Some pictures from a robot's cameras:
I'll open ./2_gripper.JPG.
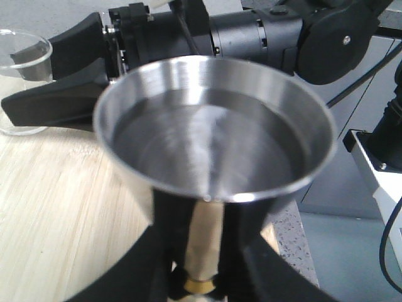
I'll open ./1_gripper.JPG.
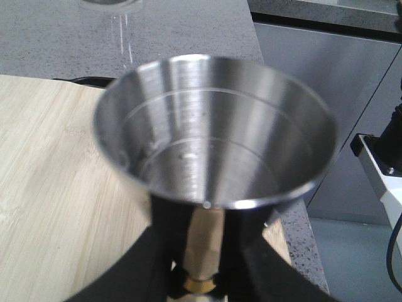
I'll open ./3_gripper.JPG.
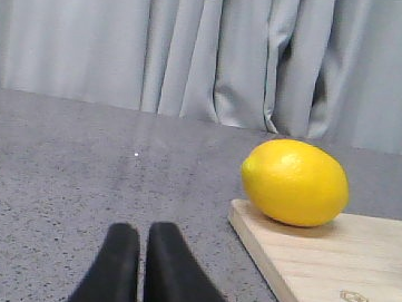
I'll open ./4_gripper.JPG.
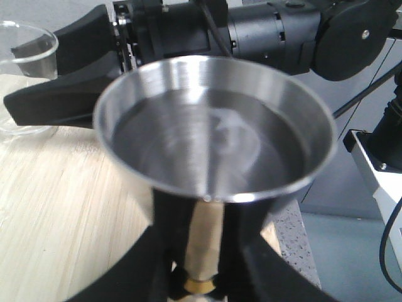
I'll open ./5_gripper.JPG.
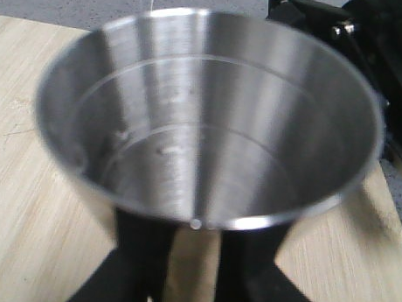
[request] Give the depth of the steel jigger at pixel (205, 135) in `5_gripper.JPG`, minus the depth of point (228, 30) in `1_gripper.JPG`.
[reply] -38.1 centimetres.
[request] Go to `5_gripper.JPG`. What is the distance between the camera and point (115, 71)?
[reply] Roughly 9.7 centimetres.
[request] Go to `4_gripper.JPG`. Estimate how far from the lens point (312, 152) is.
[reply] Roughly 9.0 centimetres.
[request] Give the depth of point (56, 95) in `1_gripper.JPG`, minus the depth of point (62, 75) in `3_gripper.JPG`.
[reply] -46.9 centimetres.
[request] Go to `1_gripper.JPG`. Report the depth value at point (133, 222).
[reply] Roughly 19.2 centimetres.
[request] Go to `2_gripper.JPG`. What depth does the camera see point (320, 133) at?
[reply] Roughly 7.9 centimetres.
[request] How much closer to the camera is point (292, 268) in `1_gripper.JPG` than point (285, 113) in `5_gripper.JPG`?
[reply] 3.7 centimetres.
